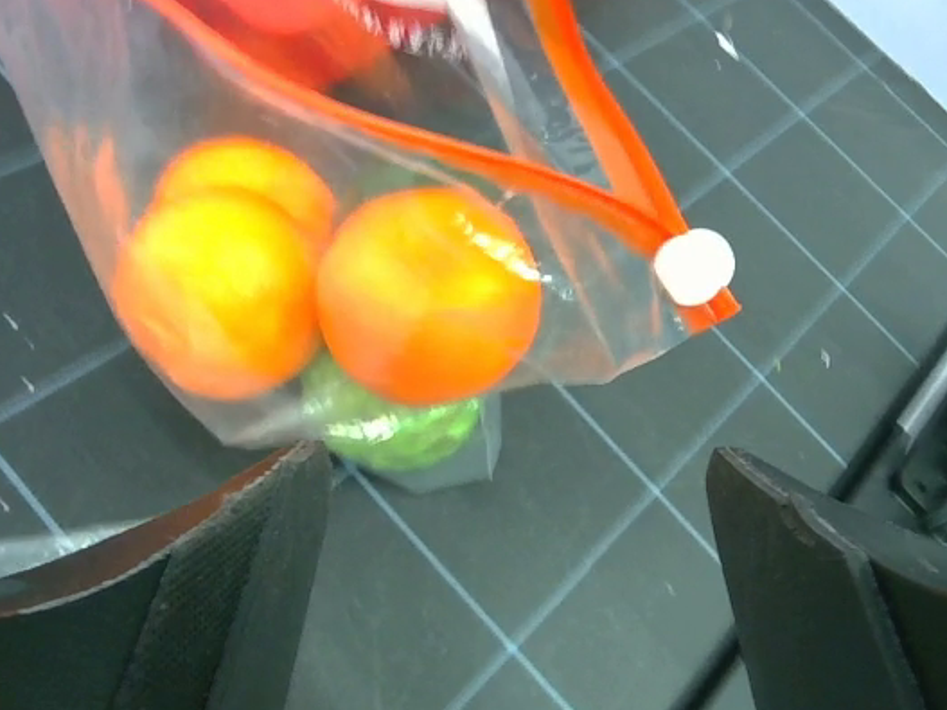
### need to line the fingers up with the bag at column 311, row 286, which way, left or right? Return JSON.
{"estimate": "left"}

### Measure how far the red-orange zip strip at column 635, row 178 is from the gripper's fingertips. Give it in millimeters. Return JSON.
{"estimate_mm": 73}

### Along the gripper's pointing direction, how far is the fingertip plane from the bag? Give it in millimeters. Return JSON.
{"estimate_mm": 88}

### how far sideways is the green fruit at column 387, row 437 from the tool tip
Give it in millimeters. Return JSON. Positive means right.
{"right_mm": -52}

### Is the green fruit at column 387, row 437 beyond where the jaws end up after a 200 mm advance along their pointing direction? Return JSON.
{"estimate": false}

